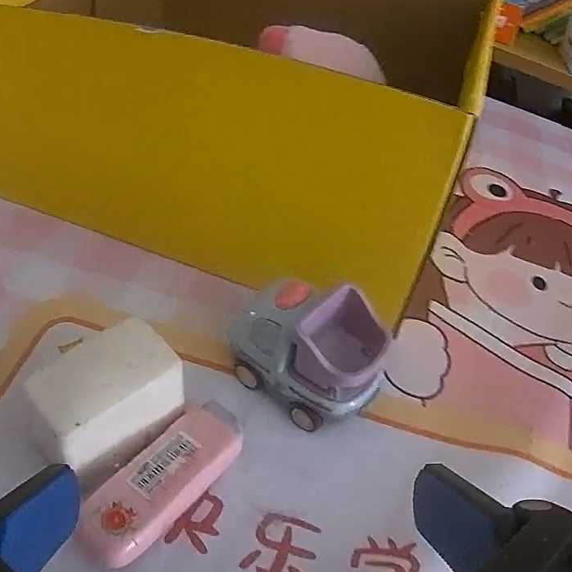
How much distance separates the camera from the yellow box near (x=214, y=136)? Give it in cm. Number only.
22.8
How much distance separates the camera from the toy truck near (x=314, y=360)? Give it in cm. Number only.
21.3
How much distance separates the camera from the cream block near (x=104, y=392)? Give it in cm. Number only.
19.5
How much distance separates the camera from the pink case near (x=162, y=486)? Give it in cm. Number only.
19.9
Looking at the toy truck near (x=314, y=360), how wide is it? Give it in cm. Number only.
6.0
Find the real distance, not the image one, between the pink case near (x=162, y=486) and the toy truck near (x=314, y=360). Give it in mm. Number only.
69
